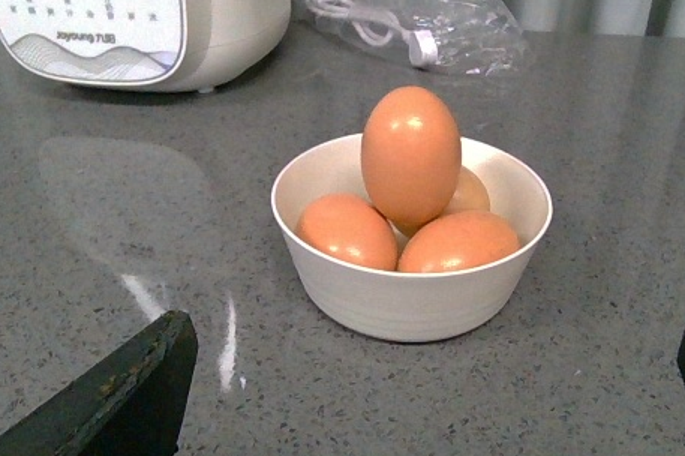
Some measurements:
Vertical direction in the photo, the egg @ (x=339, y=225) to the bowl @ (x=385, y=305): down.
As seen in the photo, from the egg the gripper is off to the right.
